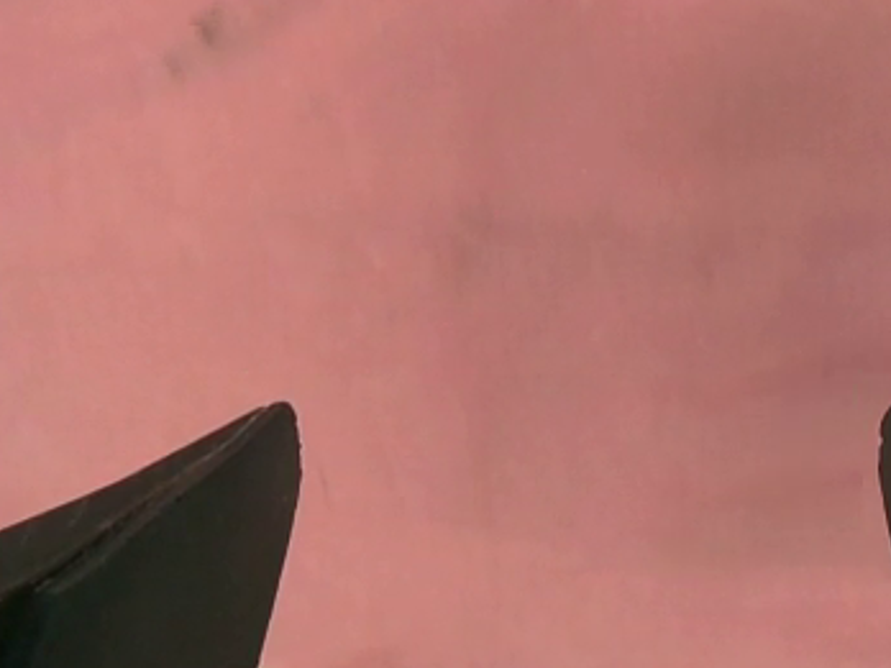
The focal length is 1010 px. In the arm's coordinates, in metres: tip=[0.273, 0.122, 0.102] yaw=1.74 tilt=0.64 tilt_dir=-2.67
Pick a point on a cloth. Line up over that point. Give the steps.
Cloth: pixel (585, 85)
Spot straight below the gripper: (675, 281)
Error right in the image ≈ -0.021 m
Error up in the image ≈ 0.045 m
Image right, in the arm's axes = (cos(yaw), sin(yaw)) = (cos(1.74), sin(1.74)) = (-0.168, 0.986)
Image up, in the arm's axes = (-sin(yaw), cos(yaw)) = (-0.986, -0.168)
Move = error right × image right + error up × image up = -0.021 × (-0.168, 0.986) + 0.045 × (-0.986, -0.168) = (-0.041, -0.028) m
Goal = tip + move = (0.273, 0.122) + (-0.041, -0.028) = (0.232, 0.094) m
Length of the move = √((-0.041)² + (-0.028)²) = 0.050 m
Lined up already (within 0.02 m)? 0.050 ≥ 0.02, so no
